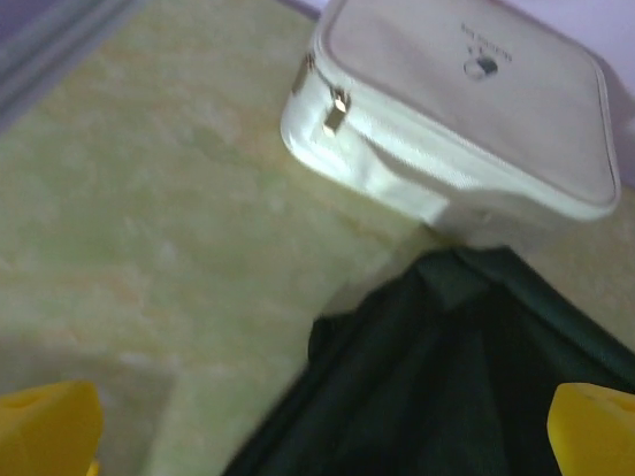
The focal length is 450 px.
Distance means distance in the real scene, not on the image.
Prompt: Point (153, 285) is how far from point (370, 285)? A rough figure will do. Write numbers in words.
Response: One hundred fifty millimetres.

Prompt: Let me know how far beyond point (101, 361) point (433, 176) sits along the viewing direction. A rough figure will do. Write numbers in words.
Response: Seventy-one millimetres.

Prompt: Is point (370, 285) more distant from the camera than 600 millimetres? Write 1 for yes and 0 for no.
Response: 0

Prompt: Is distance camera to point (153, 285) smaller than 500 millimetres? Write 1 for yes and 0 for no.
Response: 1

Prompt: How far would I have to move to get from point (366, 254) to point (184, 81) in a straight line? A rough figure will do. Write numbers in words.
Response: Two hundred five millimetres.

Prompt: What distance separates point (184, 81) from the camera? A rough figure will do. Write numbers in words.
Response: Three hundred sixty-nine millimetres.

